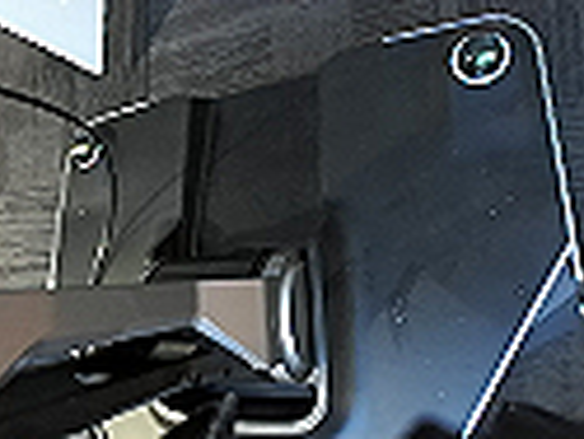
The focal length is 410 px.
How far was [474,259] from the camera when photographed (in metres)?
0.38

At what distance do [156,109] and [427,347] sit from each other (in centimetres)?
47.2

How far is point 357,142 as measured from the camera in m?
0.45

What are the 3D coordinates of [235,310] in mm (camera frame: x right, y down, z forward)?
(-42, 69, 310)

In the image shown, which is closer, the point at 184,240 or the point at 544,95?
the point at 544,95

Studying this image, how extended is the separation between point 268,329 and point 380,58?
12.79 inches

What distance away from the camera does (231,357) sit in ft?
1.03

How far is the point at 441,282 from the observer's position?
0.38m

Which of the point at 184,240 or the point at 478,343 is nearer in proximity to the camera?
the point at 478,343

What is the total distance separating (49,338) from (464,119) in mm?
394

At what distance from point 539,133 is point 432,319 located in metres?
0.20

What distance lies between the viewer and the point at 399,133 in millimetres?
434

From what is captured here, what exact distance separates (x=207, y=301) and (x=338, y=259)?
0.17 metres

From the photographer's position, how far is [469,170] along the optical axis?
396 millimetres

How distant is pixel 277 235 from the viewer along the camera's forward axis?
0.49 m

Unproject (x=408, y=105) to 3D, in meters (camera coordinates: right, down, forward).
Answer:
(0.125, -0.123, 0.436)

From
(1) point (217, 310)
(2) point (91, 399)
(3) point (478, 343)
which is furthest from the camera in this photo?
(3) point (478, 343)

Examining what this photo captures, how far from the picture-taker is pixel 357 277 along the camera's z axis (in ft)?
1.36

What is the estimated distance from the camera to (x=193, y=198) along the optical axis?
1.783 feet

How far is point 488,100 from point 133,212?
1.486 feet

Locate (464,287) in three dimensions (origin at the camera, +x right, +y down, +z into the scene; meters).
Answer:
(0.160, 0.063, 0.375)

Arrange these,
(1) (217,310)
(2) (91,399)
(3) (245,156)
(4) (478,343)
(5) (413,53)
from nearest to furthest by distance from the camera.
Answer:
(2) (91,399) < (1) (217,310) < (4) (478,343) < (5) (413,53) < (3) (245,156)

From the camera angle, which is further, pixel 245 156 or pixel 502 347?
pixel 245 156
